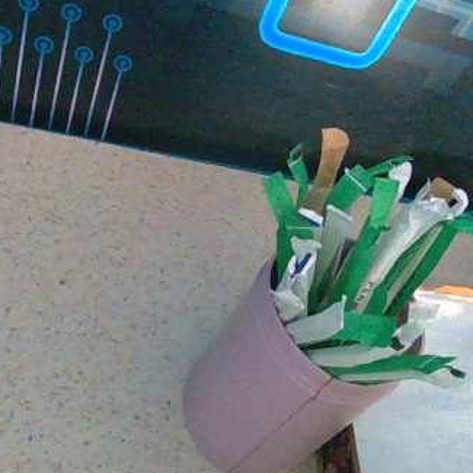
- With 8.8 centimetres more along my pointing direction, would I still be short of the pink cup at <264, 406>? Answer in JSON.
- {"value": true}
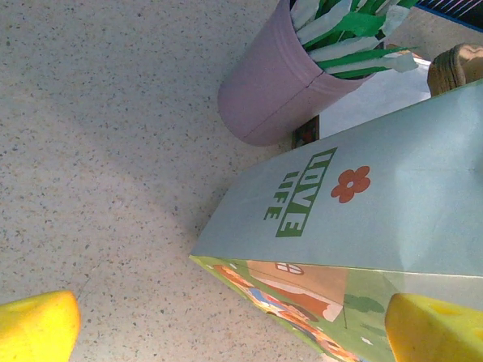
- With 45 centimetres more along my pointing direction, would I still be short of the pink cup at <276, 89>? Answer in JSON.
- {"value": false}
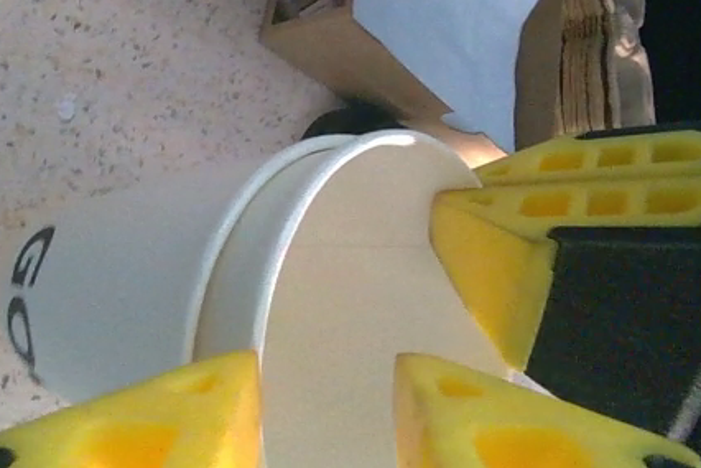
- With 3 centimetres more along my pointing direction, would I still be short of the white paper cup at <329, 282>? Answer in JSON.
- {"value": true}
